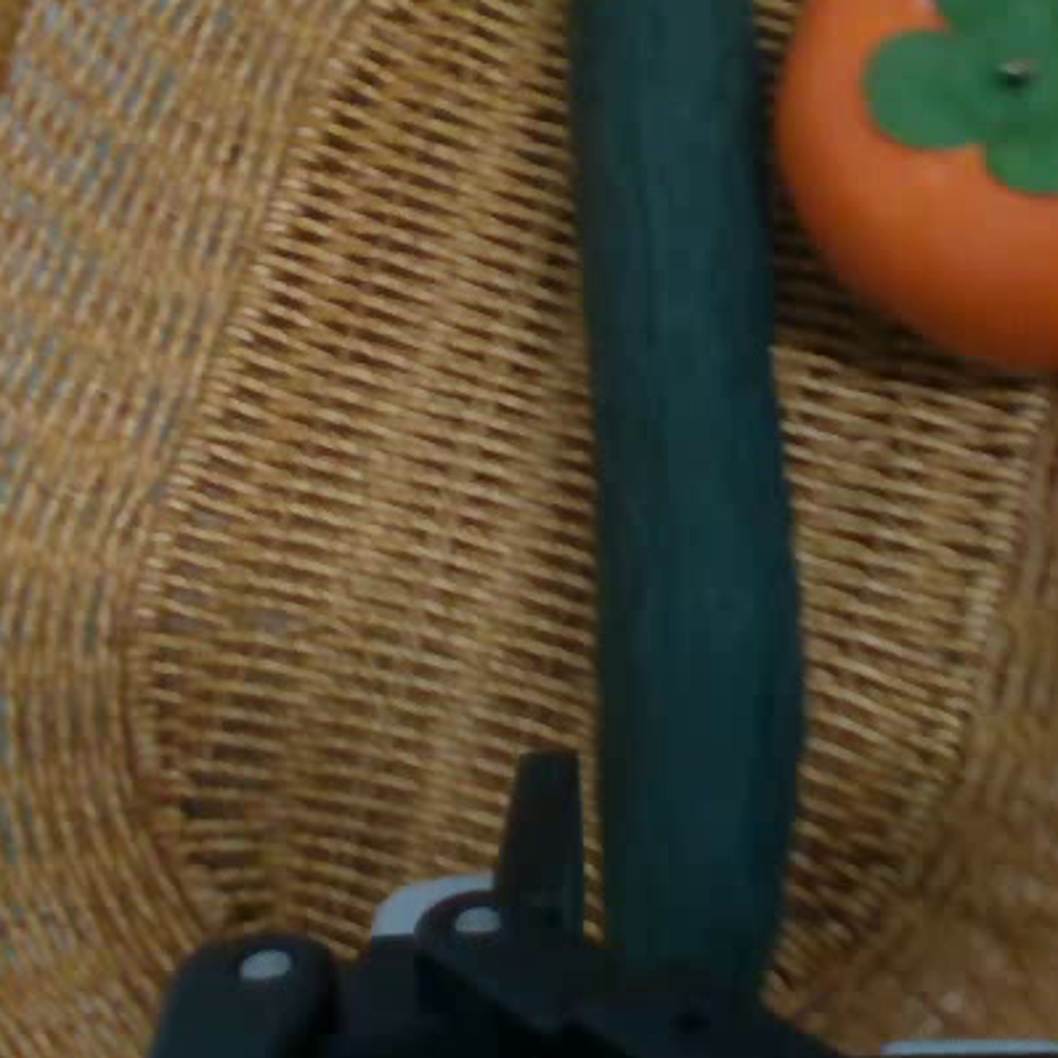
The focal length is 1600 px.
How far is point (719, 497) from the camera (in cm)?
27.7
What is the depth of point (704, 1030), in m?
0.113
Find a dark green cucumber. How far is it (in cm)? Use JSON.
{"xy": [701, 656], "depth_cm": 26.9}
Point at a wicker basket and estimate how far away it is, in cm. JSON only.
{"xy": [205, 497], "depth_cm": 33.4}
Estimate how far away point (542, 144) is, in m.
0.349
